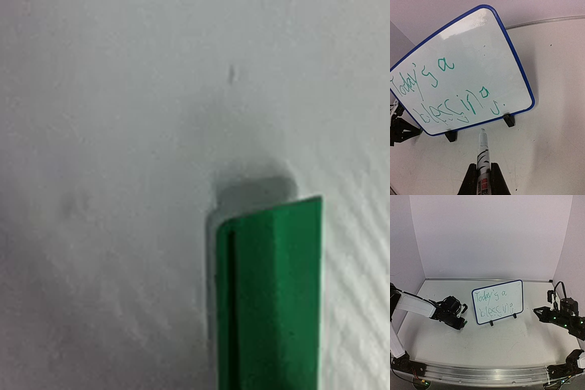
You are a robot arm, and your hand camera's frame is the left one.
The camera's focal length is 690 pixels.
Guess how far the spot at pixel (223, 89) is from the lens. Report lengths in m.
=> 0.099 m
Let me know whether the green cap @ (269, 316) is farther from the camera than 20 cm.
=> no
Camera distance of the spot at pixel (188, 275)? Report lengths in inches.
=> 4.0 in
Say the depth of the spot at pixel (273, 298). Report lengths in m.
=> 0.098 m
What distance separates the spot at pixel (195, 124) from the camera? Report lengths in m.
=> 0.099 m
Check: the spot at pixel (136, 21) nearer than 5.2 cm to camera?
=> no
